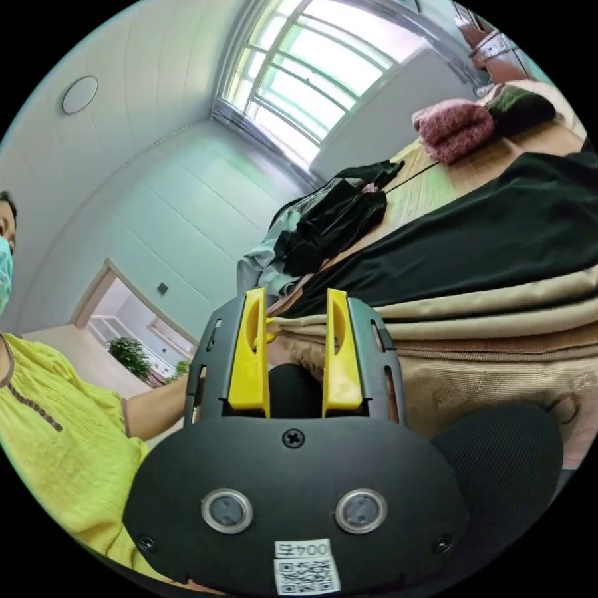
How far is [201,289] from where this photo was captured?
2288mm

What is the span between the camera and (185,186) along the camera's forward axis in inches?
89.61

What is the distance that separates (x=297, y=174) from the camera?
9.845 feet

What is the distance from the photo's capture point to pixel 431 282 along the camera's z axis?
26.2 cm

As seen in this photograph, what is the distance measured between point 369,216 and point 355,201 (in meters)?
0.157

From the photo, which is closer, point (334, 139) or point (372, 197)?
point (372, 197)

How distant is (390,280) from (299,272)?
59.3 centimetres

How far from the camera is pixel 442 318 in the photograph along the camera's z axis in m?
0.207

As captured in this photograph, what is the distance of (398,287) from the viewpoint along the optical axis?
1.080 ft

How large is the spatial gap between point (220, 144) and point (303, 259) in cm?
342.0

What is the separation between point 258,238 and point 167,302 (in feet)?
5.185

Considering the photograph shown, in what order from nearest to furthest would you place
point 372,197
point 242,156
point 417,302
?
1. point 417,302
2. point 372,197
3. point 242,156

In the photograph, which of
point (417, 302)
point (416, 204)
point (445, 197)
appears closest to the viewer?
point (417, 302)

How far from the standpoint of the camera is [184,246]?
2232 millimetres

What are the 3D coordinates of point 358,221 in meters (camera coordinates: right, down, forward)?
(0.258, -0.335, 0.748)

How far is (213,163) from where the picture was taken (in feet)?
8.172

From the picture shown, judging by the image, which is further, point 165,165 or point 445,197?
point 165,165

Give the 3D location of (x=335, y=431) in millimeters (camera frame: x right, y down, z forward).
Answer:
(11, 39, 46)

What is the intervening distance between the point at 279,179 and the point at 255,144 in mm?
931

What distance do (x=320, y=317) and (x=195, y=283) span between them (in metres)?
2.312

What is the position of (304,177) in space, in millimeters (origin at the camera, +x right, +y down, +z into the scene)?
(99, -2194, 2974)

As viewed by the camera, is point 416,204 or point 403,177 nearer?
point 416,204

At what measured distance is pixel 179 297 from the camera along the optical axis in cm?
215.8
